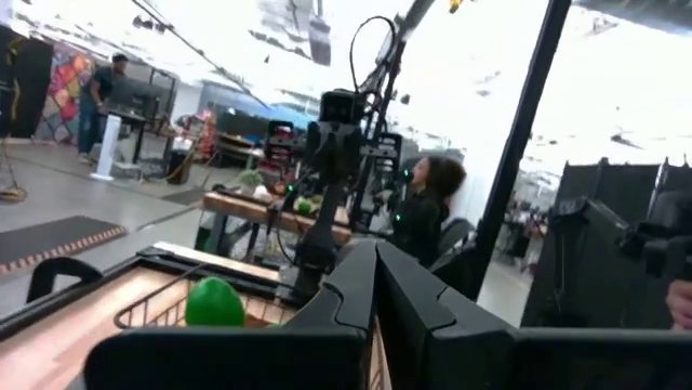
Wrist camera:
Query: Checking: how far is the point at column 134, row 238 from my camera right now?
Result: 10.3 ft
Query: Calculate the distance from the point at column 101, row 184 to the point at column 508, row 191.
Result: 17.0 ft
Query: What's the depth to the point at column 120, row 360?
Result: 0.1 ft
Query: Which has more distance from the camera: the point at column 508, row 191 or the point at column 119, row 41?
Result: the point at column 119, row 41
Query: How far does the camera sit from the point at column 101, row 184?
Result: 14.8 ft
Query: If I'm looking through this camera, how far away is the point at column 218, row 29?
Result: 16.5 ft
Query: Q: distance between the point at column 218, row 29 and the point at column 119, row 41?
Result: 4.6 ft
